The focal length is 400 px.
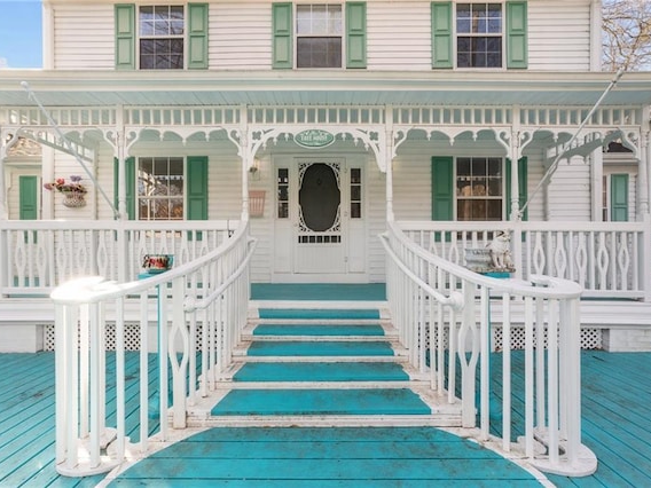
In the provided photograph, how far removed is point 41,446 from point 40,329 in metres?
2.86

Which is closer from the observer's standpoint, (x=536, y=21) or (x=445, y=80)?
(x=445, y=80)

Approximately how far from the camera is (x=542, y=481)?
2228 millimetres

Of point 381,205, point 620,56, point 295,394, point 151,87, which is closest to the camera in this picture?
point 295,394

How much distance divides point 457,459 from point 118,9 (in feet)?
28.2

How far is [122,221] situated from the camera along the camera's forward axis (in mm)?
4968

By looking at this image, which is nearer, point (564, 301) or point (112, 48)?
point (564, 301)

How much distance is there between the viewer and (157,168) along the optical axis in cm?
717

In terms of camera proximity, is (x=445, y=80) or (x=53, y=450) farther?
(x=445, y=80)

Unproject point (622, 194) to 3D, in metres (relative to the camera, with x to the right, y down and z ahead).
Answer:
(6.27, -1.05, 8.60)

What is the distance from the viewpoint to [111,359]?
182 inches

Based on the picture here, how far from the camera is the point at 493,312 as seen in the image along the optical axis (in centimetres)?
499

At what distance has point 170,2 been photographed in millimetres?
7281

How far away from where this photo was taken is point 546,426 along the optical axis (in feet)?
9.29

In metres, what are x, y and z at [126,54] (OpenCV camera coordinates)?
(-3.58, -3.42, 7.22)

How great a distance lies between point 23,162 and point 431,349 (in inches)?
371

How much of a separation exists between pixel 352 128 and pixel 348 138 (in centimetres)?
137

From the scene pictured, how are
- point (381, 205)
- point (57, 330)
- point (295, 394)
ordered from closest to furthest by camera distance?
point (57, 330) < point (295, 394) < point (381, 205)

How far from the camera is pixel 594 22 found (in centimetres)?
723

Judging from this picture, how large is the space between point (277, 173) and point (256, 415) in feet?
15.9

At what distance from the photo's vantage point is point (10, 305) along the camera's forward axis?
4863 millimetres

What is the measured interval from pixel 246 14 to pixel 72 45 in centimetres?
323

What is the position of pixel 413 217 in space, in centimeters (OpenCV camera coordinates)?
(157, -48, 727)
